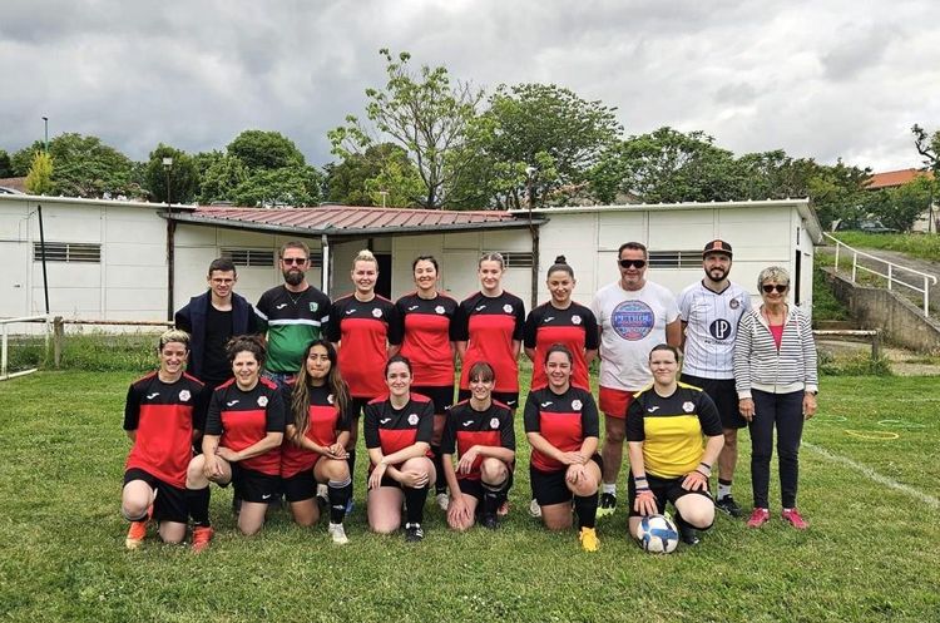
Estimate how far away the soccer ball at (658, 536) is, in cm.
352.3
